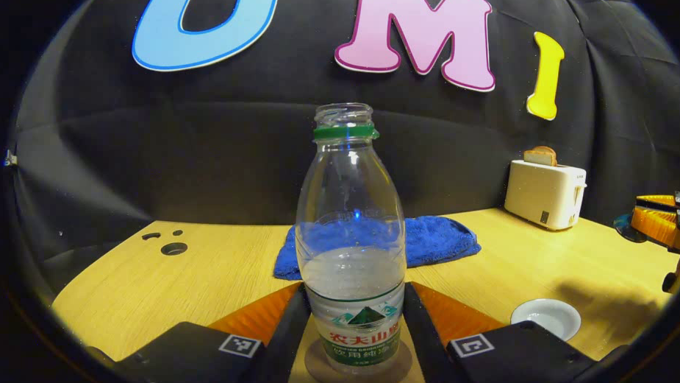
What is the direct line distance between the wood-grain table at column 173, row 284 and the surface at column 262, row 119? 31.0 cm.
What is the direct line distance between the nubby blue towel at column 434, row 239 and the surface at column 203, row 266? 36.9 cm.
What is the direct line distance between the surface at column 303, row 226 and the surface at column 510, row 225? 52.7 cm.
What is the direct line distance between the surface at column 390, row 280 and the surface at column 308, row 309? 5.6 cm.
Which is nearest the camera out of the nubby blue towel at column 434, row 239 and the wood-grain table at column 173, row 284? The wood-grain table.
